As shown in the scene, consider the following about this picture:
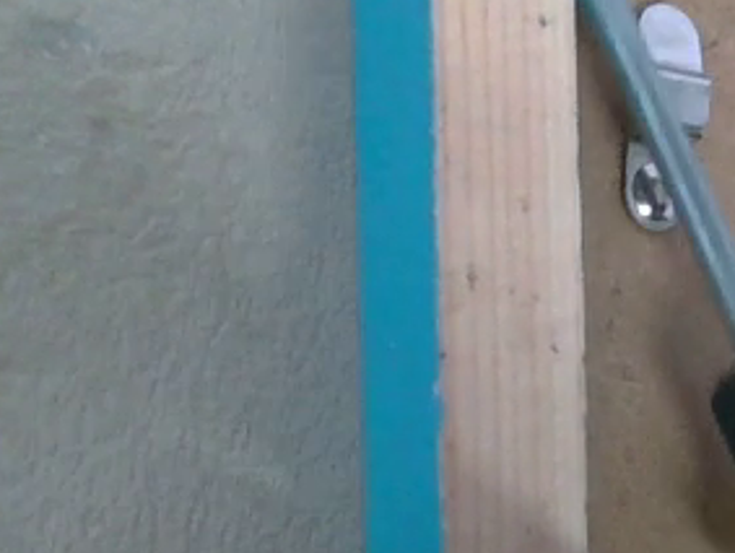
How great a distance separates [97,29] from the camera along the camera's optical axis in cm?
9.6

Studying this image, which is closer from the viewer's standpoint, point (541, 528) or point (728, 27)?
point (541, 528)

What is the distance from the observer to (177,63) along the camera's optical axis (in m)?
0.10

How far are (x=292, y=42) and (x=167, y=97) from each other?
13 millimetres

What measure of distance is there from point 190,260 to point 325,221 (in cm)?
1.4

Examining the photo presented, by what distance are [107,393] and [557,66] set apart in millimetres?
49

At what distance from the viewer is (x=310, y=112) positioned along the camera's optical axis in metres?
0.10

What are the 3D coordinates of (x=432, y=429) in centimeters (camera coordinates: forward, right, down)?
(8.5, 0.6, 1.3)

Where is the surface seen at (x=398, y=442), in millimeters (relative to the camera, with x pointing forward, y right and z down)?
(92, 3, 15)

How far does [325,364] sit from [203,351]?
12 mm

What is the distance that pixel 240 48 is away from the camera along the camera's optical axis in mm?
100

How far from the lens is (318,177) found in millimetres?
101

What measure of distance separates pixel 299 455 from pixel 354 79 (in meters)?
0.04

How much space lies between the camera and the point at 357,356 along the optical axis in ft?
0.33

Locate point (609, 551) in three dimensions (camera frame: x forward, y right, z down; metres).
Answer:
(0.100, 0.024, 0.028)

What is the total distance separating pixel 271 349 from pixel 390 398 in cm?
1.3

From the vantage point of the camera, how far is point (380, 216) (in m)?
0.10

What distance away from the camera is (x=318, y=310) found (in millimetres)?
101

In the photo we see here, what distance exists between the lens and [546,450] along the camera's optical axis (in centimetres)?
8.5
